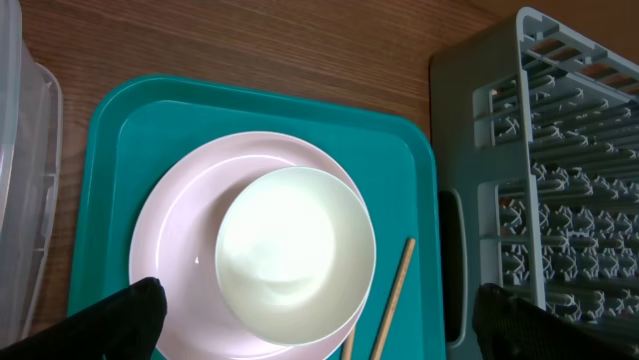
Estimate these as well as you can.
For a straight-on approach to the teal plastic tray at (163, 114), shift the end effector 11.8 cm left and 1.0 cm up.
The approach depth from the fingertips to the white bowl at (296, 245) is about 14.7 cm.
To be level with the teal plastic tray at (163, 114), the gripper must still advance 16.9 cm.
From the fingertips, the distance to the plate at (196, 190) comes to 16.9 cm.
The lateral offset of the white bowl at (296, 245) from the gripper fingertips is 2.0 cm left.
